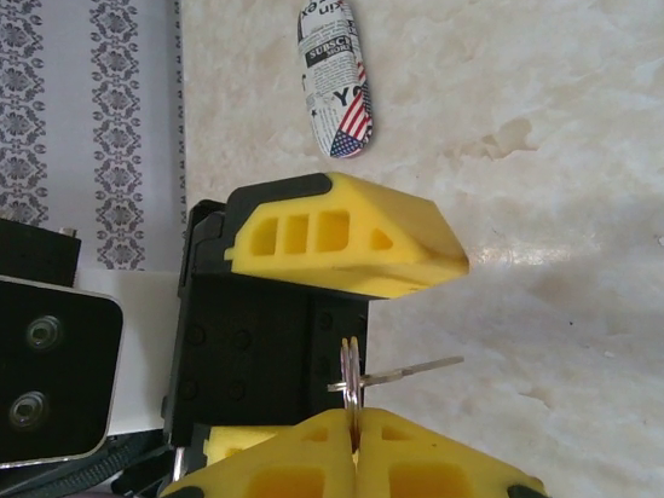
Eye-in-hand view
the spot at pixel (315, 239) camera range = 0.12 metres.
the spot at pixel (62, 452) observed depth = 0.12 metres.
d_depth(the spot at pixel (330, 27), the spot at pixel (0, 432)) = 0.33 metres.
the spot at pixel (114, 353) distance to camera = 0.13 metres.
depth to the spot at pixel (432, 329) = 0.41 metres.
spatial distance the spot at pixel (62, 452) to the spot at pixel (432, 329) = 0.33 metres.
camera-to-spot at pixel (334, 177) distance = 0.12 metres.
